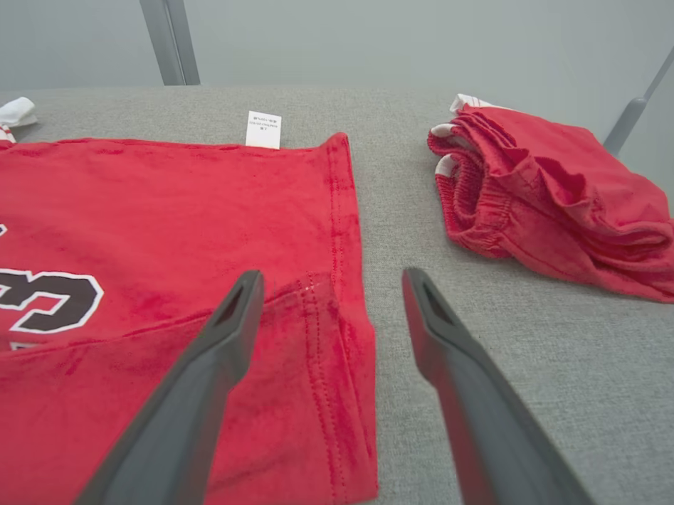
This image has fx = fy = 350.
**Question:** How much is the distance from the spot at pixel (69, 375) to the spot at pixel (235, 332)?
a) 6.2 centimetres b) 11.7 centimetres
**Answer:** b) 11.7 centimetres

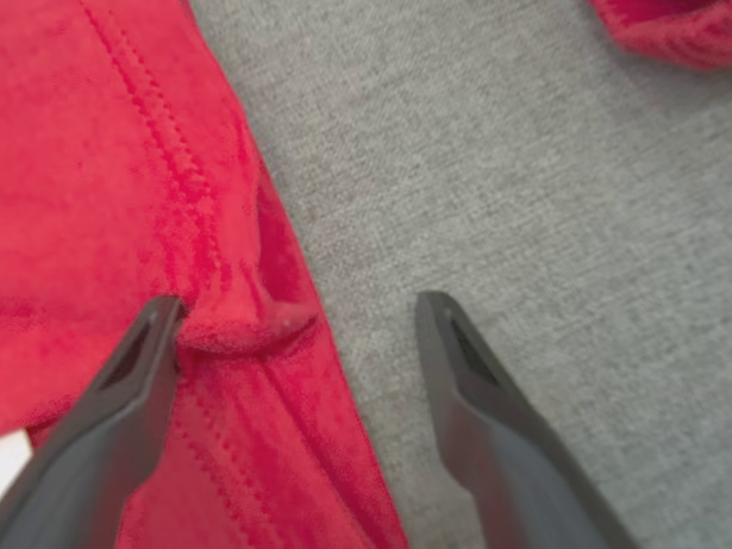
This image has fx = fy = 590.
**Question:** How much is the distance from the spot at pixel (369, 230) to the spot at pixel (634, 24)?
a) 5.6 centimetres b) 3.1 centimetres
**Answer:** a) 5.6 centimetres

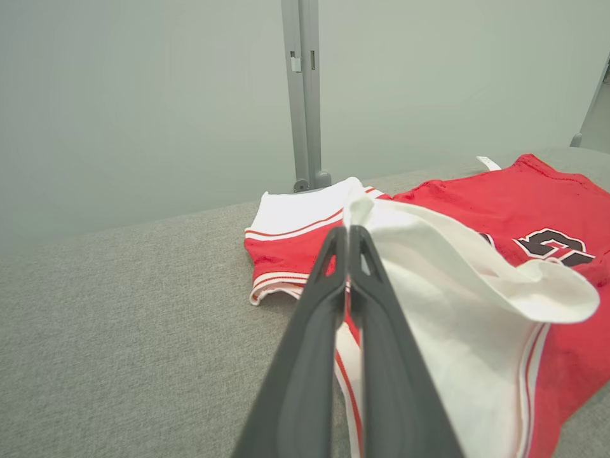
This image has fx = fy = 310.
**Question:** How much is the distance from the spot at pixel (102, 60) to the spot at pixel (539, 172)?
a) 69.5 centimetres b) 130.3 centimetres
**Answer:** a) 69.5 centimetres

